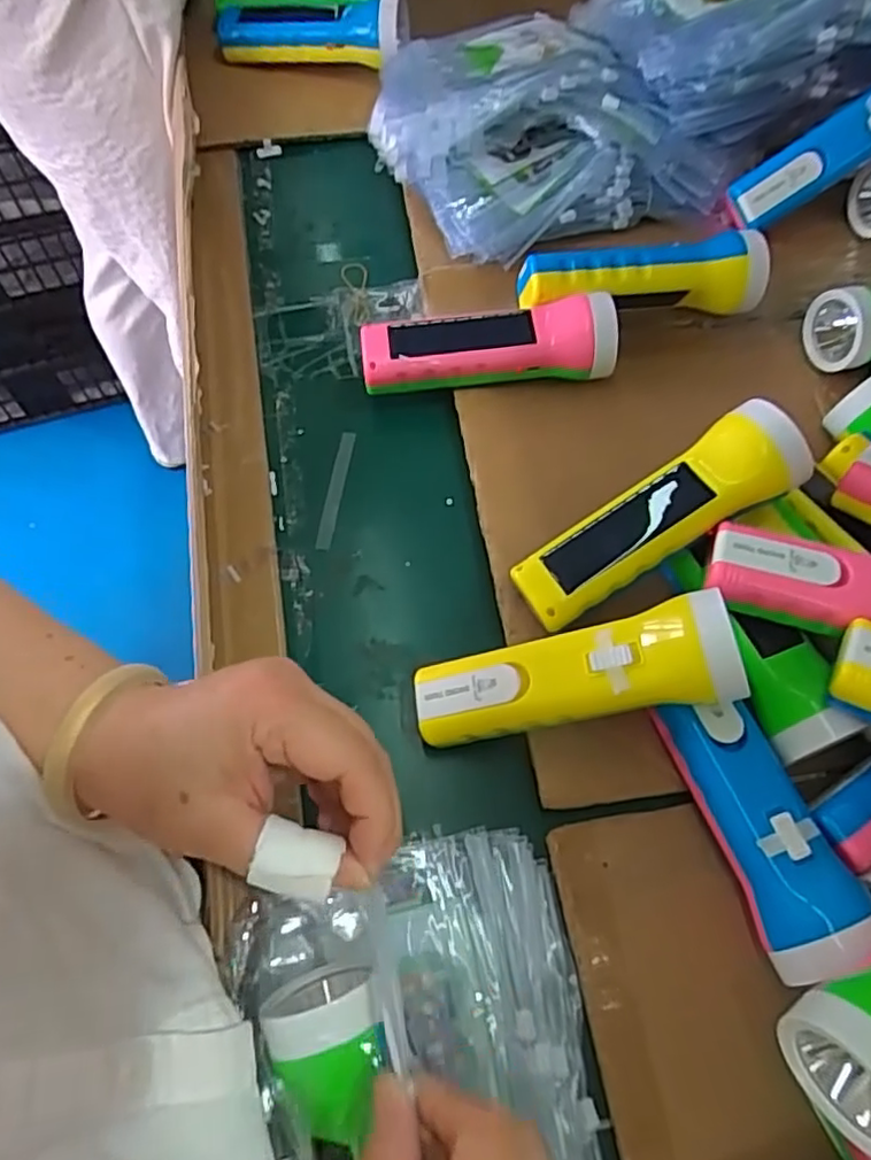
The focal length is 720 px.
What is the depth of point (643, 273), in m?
0.460
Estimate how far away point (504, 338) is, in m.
0.449
